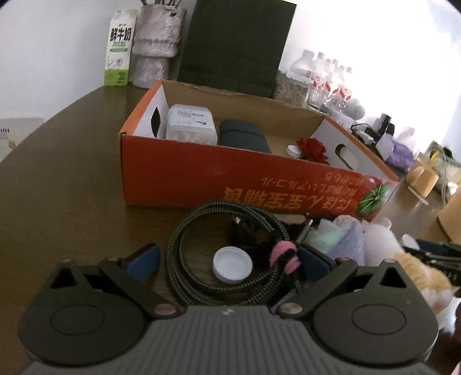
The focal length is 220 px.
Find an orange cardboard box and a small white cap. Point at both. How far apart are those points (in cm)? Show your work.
Orange cardboard box: pixel (167, 173), depth ≈ 16.6 cm
Small white cap: pixel (232, 264), depth ≈ 15.5 cm
Difference across the image ≈ 8.6 cm
Depth difference = 16.6 - 15.5 = 1.1 cm
Distance = sqrt(difference across the image^2 + depth difference^2) = sqrt(8.6^2 + 1.1^2) = 8.7 cm
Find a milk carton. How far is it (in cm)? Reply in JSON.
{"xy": [122, 24], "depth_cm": 38.9}
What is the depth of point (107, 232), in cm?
16.0
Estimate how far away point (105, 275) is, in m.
0.077
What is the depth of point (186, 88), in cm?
32.7
